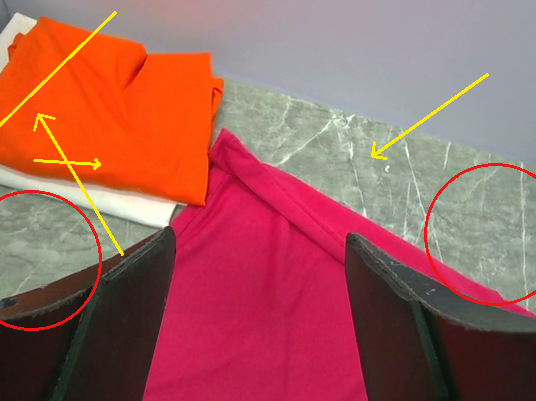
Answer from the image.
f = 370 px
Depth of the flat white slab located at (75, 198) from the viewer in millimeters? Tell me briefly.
About 395 millimeters.
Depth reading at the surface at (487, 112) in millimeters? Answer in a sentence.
Its depth is about 565 millimeters.
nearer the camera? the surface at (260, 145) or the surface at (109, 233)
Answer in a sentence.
The nearer one is the surface at (109, 233).
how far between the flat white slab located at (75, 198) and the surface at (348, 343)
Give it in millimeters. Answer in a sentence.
I get 333 millimeters.
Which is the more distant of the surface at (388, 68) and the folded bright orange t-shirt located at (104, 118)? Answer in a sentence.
The surface at (388, 68), it's more distant.
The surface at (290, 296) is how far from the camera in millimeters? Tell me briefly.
Somewhere near 417 millimeters.
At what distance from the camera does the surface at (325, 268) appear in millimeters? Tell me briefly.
446 millimeters from the camera.
